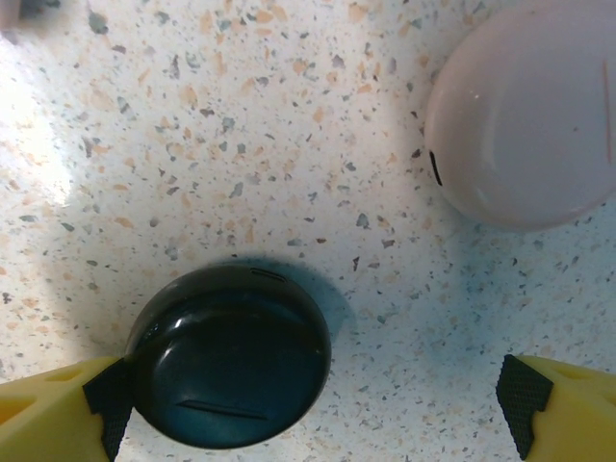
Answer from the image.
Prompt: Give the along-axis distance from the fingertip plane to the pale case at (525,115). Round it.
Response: 1 cm

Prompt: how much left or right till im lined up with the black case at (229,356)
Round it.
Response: 2 cm left

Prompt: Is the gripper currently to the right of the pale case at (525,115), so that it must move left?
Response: no

